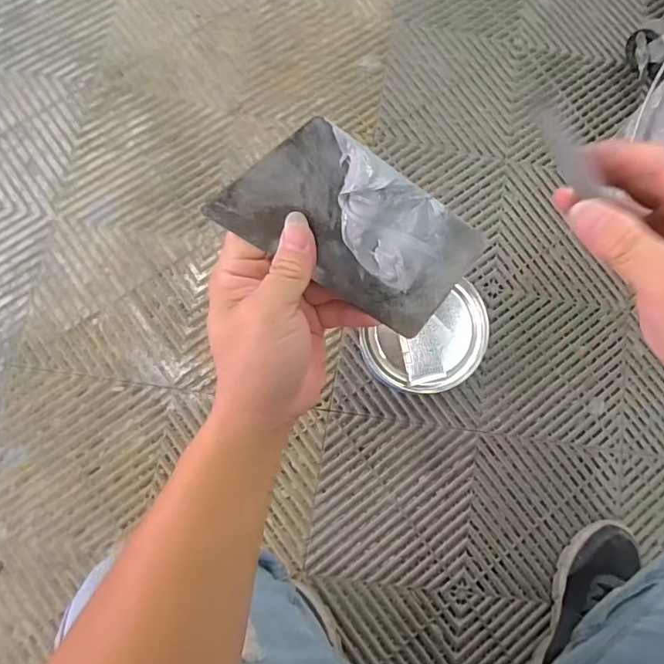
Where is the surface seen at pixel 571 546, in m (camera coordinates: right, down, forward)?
(0.316, 0.279, 0.583)

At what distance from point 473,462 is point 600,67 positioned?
0.64m

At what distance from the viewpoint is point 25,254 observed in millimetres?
675

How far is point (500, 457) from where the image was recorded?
613mm

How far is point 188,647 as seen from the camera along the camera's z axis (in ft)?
0.79

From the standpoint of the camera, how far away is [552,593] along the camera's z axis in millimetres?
577

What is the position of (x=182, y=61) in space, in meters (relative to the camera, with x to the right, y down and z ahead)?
(-0.206, -0.389, 0.710)

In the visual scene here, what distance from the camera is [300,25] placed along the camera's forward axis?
0.71m

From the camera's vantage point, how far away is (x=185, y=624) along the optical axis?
0.24 metres

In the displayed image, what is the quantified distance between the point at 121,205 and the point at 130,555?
544mm

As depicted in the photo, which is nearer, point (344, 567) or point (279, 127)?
point (344, 567)

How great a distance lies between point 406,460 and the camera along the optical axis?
0.62 metres

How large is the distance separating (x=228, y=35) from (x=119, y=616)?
74.5 centimetres

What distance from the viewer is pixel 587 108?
68.7 centimetres

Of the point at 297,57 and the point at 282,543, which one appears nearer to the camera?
the point at 282,543

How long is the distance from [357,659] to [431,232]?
1.838ft

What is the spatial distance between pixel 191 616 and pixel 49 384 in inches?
20.12

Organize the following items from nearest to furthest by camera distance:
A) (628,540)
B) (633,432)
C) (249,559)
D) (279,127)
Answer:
(249,559), (628,540), (633,432), (279,127)

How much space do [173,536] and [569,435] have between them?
551 mm

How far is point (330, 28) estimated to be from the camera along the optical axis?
2.335ft

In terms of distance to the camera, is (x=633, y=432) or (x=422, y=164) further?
(x=422, y=164)

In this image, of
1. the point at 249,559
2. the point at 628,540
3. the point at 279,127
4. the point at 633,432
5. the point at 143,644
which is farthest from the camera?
the point at 279,127

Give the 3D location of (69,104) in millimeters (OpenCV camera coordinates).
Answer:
(-350, -311, 696)
